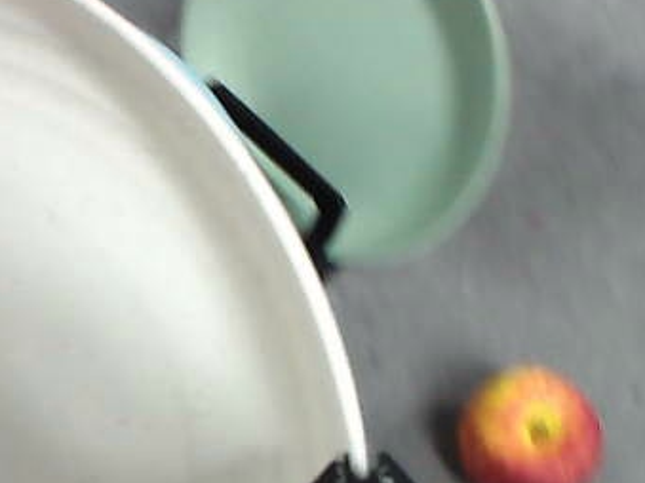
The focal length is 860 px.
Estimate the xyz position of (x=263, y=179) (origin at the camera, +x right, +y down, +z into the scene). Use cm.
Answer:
(-0.9, -1.0, 13.6)

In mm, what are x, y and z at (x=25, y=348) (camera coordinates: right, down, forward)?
(-55, 20, 163)

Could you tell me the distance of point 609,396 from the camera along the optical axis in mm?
506

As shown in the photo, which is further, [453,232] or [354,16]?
[453,232]

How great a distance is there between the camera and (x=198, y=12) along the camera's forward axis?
0.470 meters

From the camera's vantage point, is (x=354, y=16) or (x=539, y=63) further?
(x=539, y=63)

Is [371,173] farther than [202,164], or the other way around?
[371,173]

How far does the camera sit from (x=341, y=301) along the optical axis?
50.8cm

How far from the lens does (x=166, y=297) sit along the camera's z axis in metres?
0.154

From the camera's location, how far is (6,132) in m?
0.158

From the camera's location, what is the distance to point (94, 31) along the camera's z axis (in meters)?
0.142

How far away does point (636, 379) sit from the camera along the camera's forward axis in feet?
1.694

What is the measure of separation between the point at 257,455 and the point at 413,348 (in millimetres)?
356

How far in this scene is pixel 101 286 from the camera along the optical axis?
158 millimetres

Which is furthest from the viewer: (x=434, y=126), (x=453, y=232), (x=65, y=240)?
(x=453, y=232)

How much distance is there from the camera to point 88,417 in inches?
6.33

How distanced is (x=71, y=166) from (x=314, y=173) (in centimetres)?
30.8

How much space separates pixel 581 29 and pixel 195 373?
59.1cm

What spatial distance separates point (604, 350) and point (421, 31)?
0.750 feet

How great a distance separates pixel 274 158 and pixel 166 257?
315 mm

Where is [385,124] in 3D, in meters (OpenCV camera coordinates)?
(0.033, -0.061, 0.460)

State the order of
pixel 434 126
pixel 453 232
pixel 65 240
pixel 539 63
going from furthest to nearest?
pixel 539 63 > pixel 453 232 > pixel 434 126 > pixel 65 240

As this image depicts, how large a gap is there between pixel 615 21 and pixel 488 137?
33.6 cm
